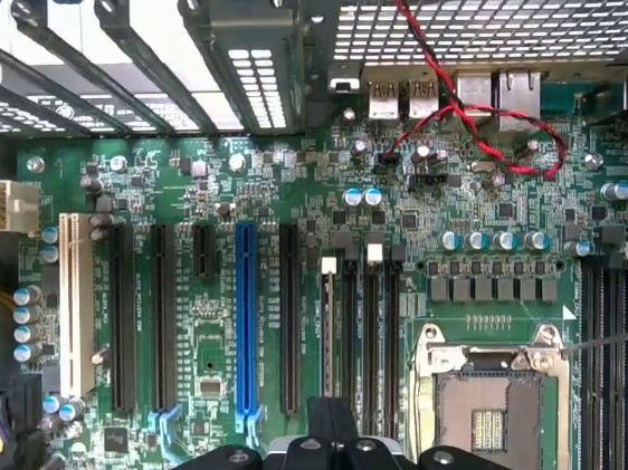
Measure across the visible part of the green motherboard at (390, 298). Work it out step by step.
True span ≈ 26.3 cm
Edge pixels: (42, 310), (578, 293)
Apparent span = √((578 − 42)² + (310 − 293)²) = 536 px
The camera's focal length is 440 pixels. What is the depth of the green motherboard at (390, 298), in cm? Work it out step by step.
Depth = focal length × true span / apparent span = 440 × 26.3 / 536 = 21.6 cm
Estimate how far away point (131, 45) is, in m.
0.12
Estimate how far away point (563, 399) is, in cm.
21.0
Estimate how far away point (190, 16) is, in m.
0.10
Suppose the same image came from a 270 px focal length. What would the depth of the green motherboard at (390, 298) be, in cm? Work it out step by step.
Depth = focal length × true span / apparent span = 270 × 26.3 / 536 = 13.2 cm
